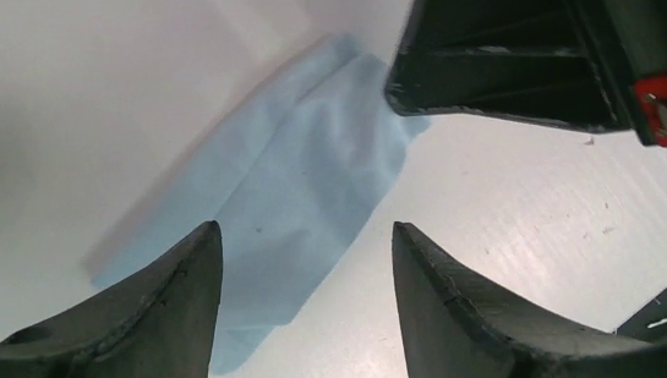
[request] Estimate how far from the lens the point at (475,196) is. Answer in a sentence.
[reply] Along the camera's viewing axis, the point at (475,196) is 0.217 m out.
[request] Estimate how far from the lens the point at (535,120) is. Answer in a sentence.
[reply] Along the camera's viewing axis, the point at (535,120) is 0.143 m out.
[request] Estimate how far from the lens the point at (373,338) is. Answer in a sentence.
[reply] Along the camera's viewing axis, the point at (373,338) is 0.211 m out.
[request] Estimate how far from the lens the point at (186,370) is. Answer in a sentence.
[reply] Along the camera's viewing axis, the point at (186,370) is 0.105 m out.
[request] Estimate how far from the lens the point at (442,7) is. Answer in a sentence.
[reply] Along the camera's viewing axis, the point at (442,7) is 0.139 m out.
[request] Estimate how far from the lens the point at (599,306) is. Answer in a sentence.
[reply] Along the camera's viewing axis, the point at (599,306) is 0.224 m out.
